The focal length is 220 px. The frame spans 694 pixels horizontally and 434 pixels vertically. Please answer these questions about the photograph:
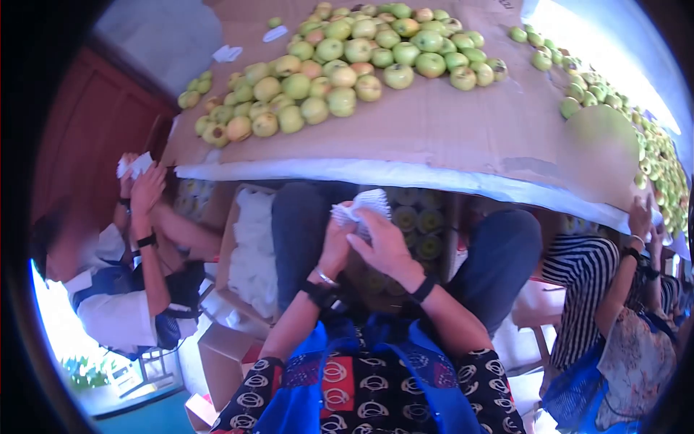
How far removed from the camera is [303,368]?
24.3 centimetres

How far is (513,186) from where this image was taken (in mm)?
373

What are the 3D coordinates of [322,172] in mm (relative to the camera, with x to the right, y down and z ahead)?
(-95, -108, 447)

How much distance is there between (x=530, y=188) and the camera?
0.366 m

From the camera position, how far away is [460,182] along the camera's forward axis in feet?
1.299

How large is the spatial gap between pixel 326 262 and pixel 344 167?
193 mm

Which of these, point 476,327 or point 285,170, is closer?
point 476,327

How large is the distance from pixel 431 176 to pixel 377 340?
0.311 metres

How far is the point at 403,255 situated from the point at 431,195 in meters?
0.399

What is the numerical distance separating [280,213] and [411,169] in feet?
0.868

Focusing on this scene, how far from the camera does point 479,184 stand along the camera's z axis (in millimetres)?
384

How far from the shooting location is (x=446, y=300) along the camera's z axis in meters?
0.337

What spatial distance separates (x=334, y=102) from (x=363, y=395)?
0.499 metres

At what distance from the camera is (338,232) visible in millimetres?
389

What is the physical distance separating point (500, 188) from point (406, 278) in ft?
0.841

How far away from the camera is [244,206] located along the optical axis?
0.658 m

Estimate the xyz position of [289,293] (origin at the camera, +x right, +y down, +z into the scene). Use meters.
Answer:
(-0.148, 0.129, 0.385)

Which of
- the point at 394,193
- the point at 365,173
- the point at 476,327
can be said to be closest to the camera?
the point at 476,327

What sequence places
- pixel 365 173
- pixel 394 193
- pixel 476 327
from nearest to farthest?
1. pixel 476 327
2. pixel 365 173
3. pixel 394 193

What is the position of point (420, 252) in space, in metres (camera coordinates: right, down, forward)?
(0.166, 0.090, 0.684)

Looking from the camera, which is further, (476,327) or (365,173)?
(365,173)

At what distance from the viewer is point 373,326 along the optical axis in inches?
13.70
